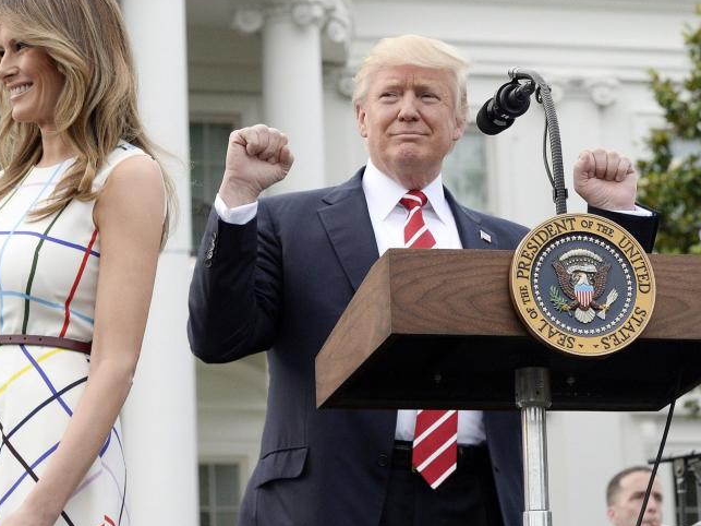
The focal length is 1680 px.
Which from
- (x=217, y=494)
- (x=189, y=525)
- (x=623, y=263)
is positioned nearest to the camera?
(x=623, y=263)

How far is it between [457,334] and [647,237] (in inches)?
37.3

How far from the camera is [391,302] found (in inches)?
106

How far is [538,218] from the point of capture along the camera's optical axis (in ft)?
69.9

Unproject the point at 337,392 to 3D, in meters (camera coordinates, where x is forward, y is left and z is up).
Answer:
(3.09, 0.02, -0.24)

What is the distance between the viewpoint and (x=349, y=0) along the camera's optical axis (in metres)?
20.7

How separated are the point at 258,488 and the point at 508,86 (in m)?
1.06

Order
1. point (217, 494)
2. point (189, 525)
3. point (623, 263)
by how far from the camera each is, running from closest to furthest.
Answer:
point (623, 263)
point (189, 525)
point (217, 494)

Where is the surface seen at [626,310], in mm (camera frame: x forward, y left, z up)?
(2801, -456, -79)

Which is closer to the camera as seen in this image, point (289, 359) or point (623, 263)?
point (623, 263)

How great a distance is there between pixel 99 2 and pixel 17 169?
0.41 metres

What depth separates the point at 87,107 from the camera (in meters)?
3.45

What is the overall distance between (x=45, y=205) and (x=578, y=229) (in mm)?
1128

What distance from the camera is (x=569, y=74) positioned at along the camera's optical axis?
2164cm

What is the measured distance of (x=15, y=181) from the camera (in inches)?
140

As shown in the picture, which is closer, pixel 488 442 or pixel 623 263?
pixel 623 263

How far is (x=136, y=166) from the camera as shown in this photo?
340 cm

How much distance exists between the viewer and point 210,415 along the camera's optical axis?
21.3 m

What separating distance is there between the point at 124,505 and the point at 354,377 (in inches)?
25.6

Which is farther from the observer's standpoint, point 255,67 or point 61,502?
point 255,67

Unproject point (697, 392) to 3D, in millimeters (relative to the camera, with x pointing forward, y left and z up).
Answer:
(16593, -3390, -1265)

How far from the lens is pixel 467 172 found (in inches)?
844

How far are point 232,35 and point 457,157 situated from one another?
325 centimetres
